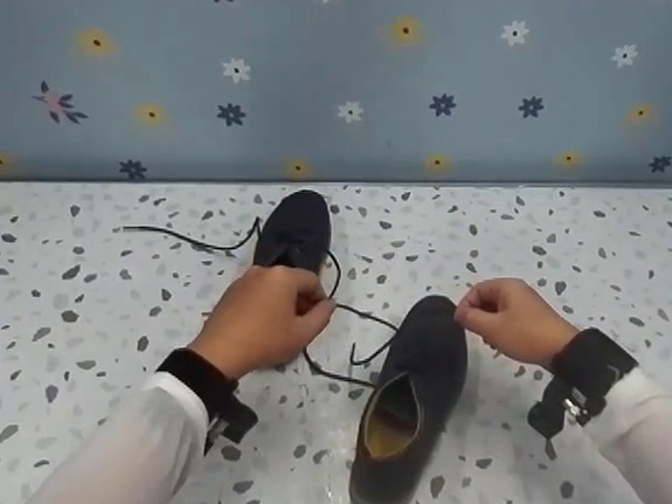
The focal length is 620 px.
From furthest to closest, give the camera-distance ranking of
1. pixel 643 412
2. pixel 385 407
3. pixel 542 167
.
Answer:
pixel 542 167, pixel 385 407, pixel 643 412

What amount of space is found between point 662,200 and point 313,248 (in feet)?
1.888

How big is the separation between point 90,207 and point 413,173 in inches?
18.34

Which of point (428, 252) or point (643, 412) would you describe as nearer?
point (643, 412)

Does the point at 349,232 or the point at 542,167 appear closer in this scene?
the point at 349,232

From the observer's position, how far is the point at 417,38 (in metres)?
0.780

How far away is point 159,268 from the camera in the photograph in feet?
2.689

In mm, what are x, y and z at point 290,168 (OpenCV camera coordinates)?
(-68, -126, 939)

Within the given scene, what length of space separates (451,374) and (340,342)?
0.149 m

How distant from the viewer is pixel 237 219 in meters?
0.880

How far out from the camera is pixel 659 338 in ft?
2.513

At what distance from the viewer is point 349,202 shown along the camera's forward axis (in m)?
0.907

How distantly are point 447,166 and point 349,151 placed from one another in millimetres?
156

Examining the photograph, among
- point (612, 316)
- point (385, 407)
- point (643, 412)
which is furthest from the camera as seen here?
point (612, 316)

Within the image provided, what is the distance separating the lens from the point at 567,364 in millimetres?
540

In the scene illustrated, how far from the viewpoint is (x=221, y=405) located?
20.08 inches

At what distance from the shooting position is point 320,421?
2.265ft

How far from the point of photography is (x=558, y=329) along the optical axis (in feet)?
1.827

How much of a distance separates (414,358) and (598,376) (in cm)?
19.1

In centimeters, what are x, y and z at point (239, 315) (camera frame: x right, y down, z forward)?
(-8.0, 5.3, 53.1)

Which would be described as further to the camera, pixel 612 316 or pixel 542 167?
pixel 542 167

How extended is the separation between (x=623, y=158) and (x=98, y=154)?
2.634ft

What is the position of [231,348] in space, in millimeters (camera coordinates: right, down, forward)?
(-84, 79, 517)
